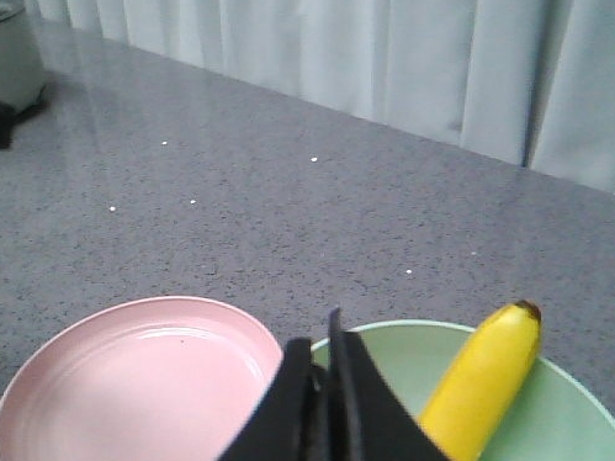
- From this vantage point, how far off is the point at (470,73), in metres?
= 0.720
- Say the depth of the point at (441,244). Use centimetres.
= 61.4
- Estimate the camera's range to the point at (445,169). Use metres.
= 0.741
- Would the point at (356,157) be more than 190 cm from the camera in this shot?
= No
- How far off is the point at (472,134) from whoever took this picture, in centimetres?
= 76.2
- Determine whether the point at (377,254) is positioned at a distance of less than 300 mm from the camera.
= No
